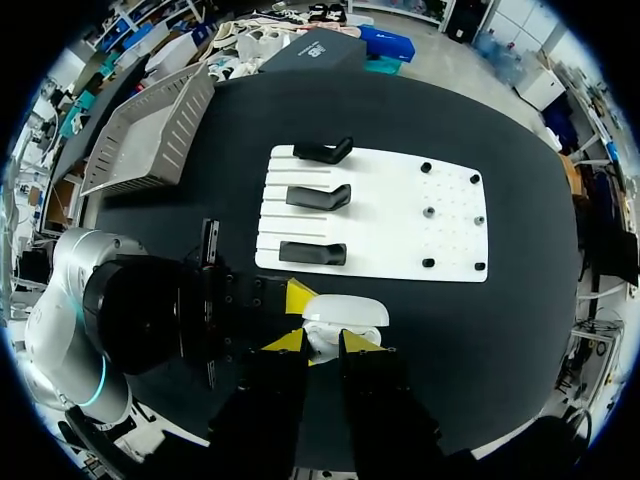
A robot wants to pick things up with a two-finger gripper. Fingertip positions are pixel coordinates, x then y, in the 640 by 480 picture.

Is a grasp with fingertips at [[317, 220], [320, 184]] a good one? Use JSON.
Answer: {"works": true}

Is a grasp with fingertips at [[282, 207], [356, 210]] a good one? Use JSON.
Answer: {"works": true}

